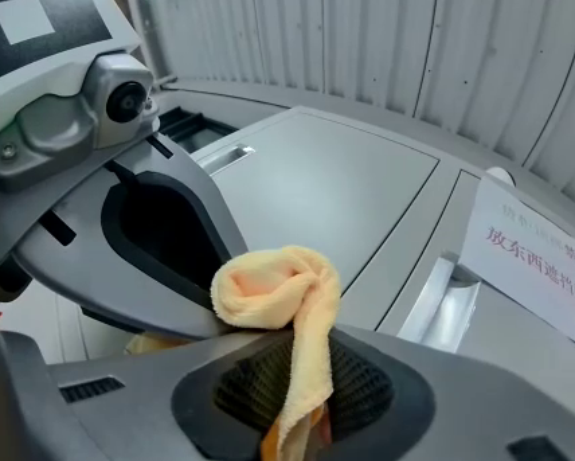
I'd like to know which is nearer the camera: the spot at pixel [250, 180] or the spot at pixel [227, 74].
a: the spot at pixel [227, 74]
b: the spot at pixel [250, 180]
b
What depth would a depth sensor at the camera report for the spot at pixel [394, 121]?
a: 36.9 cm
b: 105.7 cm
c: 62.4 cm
b
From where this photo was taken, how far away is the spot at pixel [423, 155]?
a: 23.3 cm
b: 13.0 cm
a
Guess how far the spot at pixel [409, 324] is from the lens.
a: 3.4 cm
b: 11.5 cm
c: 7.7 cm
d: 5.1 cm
b
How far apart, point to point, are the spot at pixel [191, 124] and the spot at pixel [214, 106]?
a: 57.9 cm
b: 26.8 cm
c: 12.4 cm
a
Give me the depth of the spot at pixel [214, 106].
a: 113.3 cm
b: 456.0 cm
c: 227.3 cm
c
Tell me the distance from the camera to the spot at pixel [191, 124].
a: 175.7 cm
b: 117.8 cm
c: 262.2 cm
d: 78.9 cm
c
